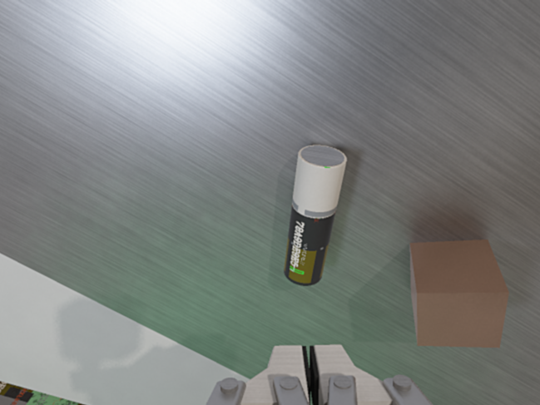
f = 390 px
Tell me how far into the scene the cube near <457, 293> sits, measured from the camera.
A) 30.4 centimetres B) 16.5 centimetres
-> B) 16.5 centimetres
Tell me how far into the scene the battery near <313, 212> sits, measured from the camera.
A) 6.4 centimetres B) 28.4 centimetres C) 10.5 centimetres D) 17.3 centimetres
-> D) 17.3 centimetres
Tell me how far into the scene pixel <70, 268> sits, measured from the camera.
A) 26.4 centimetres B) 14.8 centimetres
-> A) 26.4 centimetres
